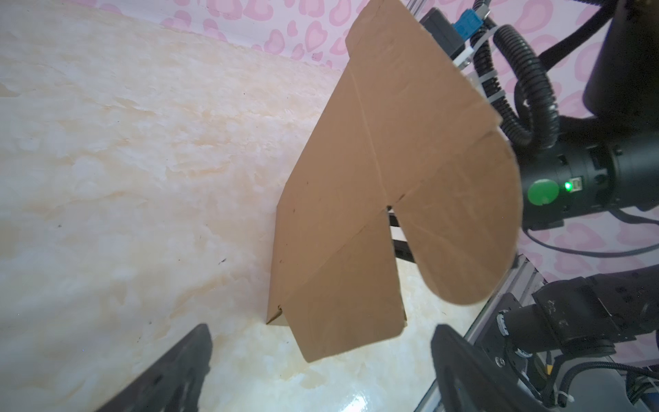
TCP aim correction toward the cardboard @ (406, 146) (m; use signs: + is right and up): (+0.04, +0.06)
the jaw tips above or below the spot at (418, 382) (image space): above
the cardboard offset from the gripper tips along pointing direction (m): 0.04
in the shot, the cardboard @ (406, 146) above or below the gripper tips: above
